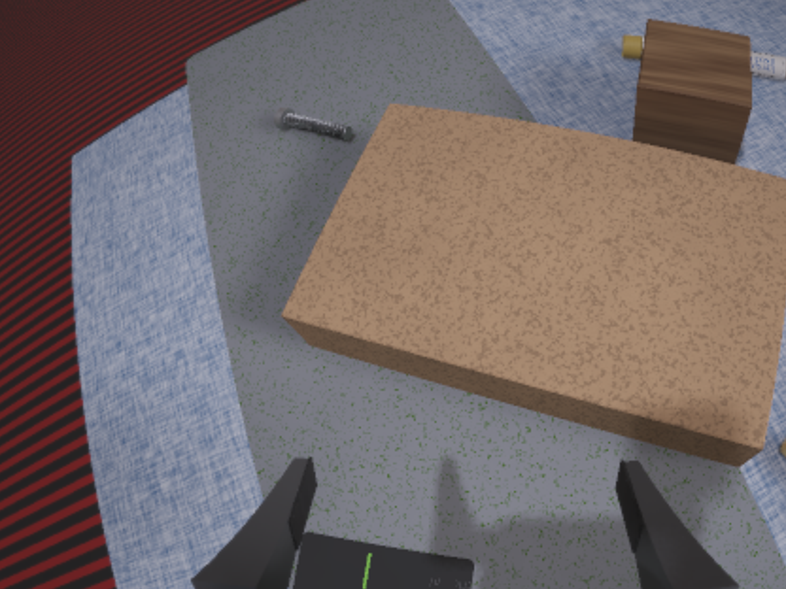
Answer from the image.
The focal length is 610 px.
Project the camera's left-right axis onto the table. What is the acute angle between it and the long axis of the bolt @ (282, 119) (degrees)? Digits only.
31
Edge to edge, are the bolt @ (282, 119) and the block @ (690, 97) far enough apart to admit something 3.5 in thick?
yep
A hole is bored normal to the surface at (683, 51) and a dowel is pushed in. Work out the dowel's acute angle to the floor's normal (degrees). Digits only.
0
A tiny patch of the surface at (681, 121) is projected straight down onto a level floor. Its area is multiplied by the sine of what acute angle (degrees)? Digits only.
0
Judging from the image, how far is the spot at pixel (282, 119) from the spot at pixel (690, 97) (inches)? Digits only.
10.3
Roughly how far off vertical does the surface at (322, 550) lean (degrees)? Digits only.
90
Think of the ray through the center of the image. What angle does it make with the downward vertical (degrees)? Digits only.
32
